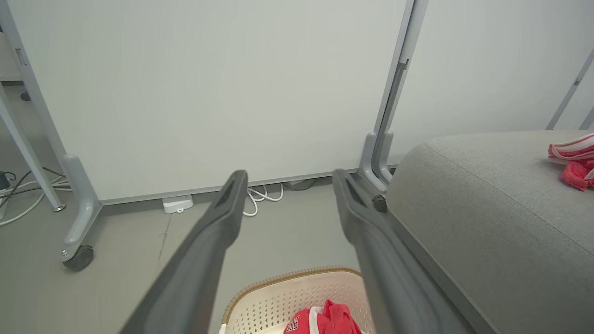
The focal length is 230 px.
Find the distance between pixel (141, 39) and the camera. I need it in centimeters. About 50.8 cm
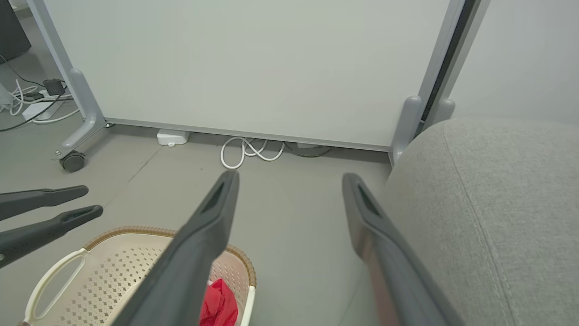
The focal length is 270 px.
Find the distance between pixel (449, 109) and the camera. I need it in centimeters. About 64.5 cm
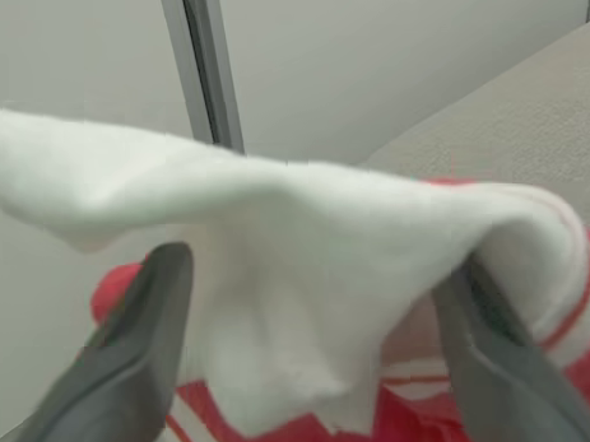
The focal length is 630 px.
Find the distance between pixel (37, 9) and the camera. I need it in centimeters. About 59.4 cm
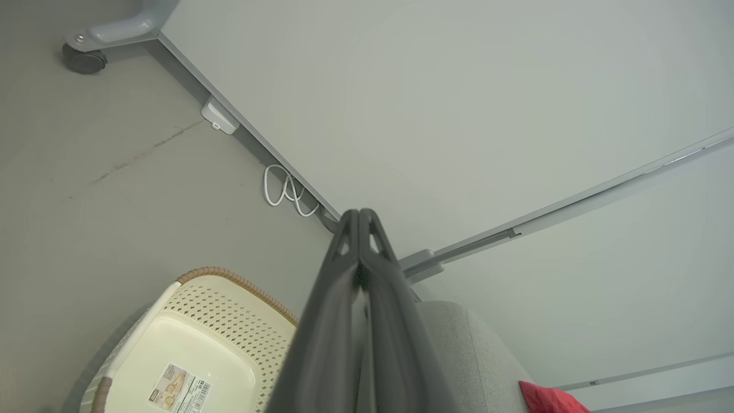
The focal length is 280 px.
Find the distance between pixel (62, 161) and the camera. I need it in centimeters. About 42.1 cm
